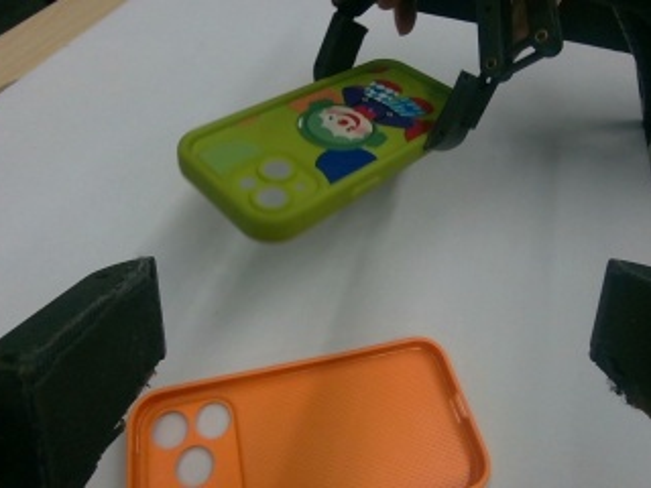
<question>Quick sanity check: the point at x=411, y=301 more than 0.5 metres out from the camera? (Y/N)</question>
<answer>N</answer>
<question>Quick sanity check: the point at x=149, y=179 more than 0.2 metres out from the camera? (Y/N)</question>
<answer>Y</answer>
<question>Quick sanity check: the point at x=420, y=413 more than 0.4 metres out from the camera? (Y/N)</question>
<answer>N</answer>
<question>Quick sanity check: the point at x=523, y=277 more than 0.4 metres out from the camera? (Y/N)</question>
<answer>N</answer>
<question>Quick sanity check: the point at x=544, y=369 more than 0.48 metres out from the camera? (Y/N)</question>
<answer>N</answer>
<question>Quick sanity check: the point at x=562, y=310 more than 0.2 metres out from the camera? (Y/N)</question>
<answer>Y</answer>
